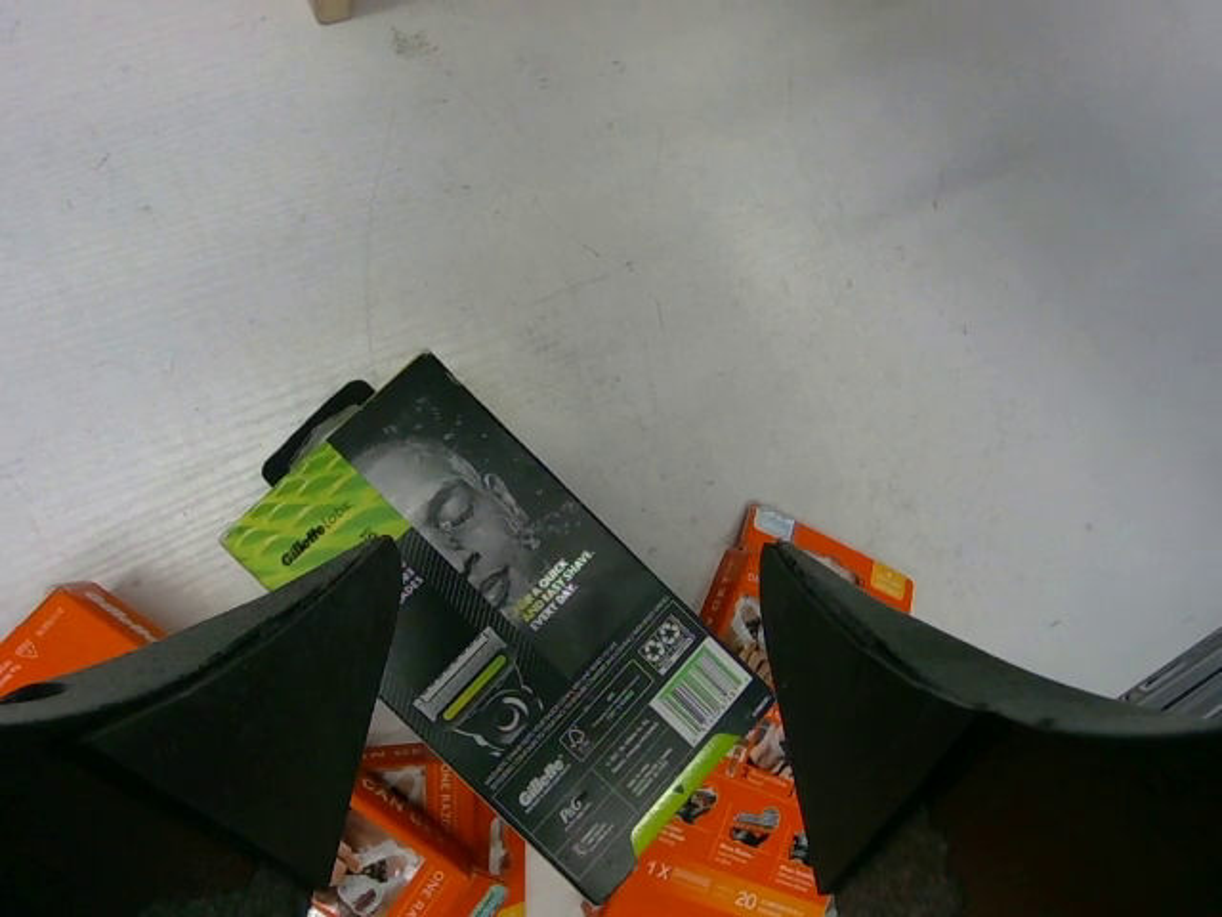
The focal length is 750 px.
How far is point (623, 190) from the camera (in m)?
0.349
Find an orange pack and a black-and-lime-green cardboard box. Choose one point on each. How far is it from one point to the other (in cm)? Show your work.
Orange pack: pixel (83, 625), depth ≈ 24.4 cm
Black-and-lime-green cardboard box: pixel (548, 667), depth ≈ 26.0 cm
Offset in the image plane ≈ 15.4 cm
Depth offset = 26.0 - 24.4 = 1.6 cm
Total distance = √(offset in the image plane² + depth offset²) = √(15.4² + 1.6²) = 15.5 cm
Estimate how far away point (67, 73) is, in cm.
29.2
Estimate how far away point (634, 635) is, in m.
0.266
